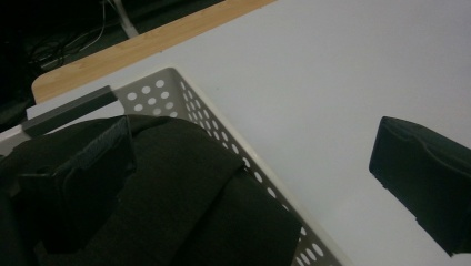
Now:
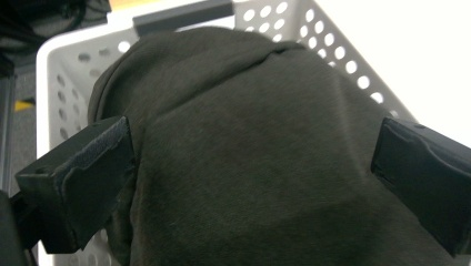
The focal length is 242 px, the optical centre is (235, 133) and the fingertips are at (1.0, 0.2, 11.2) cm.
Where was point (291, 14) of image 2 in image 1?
[172, 86]
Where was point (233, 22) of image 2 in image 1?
[120, 104]
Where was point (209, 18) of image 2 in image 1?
[98, 106]
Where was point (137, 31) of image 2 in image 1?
[26, 133]
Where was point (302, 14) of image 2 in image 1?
[179, 85]
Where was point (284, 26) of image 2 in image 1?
[170, 95]
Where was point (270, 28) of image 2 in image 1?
[158, 99]
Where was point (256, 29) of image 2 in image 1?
[144, 104]
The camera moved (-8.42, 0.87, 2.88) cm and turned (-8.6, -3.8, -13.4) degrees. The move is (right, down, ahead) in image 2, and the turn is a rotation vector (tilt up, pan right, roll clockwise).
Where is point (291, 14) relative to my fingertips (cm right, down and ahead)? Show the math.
Same point in image 1: (172, 86)
Lens distortion: small
Without the rotation = (172, 86) rotated by (8.6, 3.8, 13.4) degrees = (204, 36)
Disparity in x = 204 − 291 = -87 px
Pixels from centre = 204 − 235 = -31 px
Depth = (focal length × move right − pixels from centre × move ahead) / disparity = (242 × (-8.42) − (-31) × 2.88) / (-87) = (-2037.64 − (-89.28)) / (-87) = -1948.36 / (-87) = 22.4 cm
Right of the camera = (x − centre x) × depth / focal length = (291 − 235) × 22.4 / 242 = 5.2 cm
Down from the camera = (y − centre y) × depth / focal length = (14 − 133) × 22.4 / 242 = -11.0 cm
Offset = (right, down, depth) − fingertips = (5.2, -11.0, 22.4) − (1.0, 0.2, 11.2) = (4.2, -11.2, 11.2) cm
Is that point where the fingertips would close? no
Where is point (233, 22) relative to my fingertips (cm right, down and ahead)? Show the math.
Same point in image 1: (120, 104)
Lens distortion: small
Without the rotation = (120, 104) rotated by (8.6, 3.8, 13.4) degrees = (149, 43)
Disparity in x = 149 − 233 = -84 px
Pixels from centre = 149 − 235 = -86 px
Depth = (focal length × move right − pixels from centre × move ahead) / disparity = (242 × (-8.42) − (-86) × 2.88) / (-84) = (-2037.64 − (-247.68)) / (-84) = -1789.96 / (-84) = 21.3 cm
Right of the camera = (x − centre x) × depth / focal length = (233 − 235) × 21.3 / 242 = -0.2 cm
Down from the camera = (y − centre y) × depth / focal length = (22 − 133) × 21.3 / 242 = -9.8 cm
Offset = (right, down, depth) − fingertips = (-0.2, -9.8, 21.3) − (1.0, 0.2, 11.2) = (-1.2, -10.0, 10.1) cm
Is that point where the fingertips would close? no
